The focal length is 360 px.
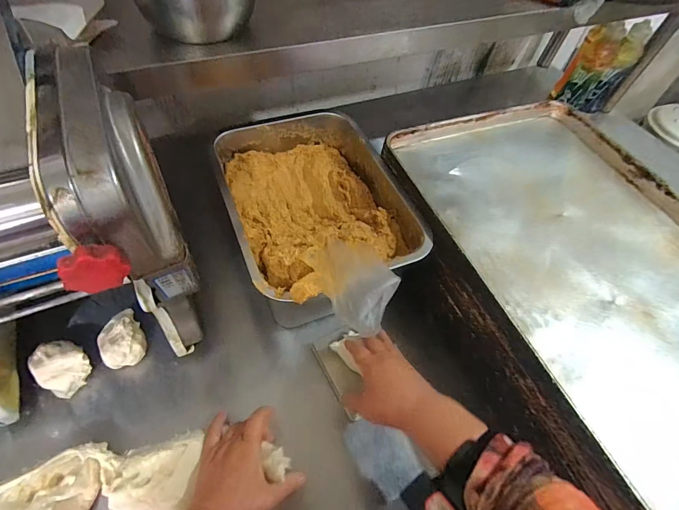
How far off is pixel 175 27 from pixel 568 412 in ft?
2.204

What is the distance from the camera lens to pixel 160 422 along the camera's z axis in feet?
1.592

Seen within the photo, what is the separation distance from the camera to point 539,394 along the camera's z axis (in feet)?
1.399

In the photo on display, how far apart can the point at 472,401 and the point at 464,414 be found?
0.718 ft

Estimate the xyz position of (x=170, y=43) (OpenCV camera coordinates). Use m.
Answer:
(-0.241, -0.300, 0.502)

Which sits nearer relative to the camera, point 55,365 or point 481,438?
point 481,438

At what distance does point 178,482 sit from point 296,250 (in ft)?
0.986

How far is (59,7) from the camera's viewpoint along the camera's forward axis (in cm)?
42.9

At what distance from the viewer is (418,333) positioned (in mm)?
606

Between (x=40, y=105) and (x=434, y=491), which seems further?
(x=434, y=491)

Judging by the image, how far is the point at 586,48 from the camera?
0.896 metres

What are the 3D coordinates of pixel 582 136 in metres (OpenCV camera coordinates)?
(0.448, -0.218, 0.689)

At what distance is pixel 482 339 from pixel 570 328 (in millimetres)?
105

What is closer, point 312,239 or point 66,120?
point 66,120

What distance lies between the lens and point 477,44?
1.016 m

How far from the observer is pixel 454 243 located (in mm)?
497

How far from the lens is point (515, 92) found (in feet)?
3.828

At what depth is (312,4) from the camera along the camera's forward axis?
22.55 inches

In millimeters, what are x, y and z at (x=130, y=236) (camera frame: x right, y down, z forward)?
(-173, -15, 293)

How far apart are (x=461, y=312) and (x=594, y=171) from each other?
1.229 feet

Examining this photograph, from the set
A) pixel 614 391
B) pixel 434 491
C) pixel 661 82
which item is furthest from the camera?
pixel 661 82

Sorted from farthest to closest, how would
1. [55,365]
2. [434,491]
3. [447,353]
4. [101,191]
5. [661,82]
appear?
[661,82] → [447,353] → [55,365] → [434,491] → [101,191]

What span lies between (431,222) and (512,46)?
2.905ft
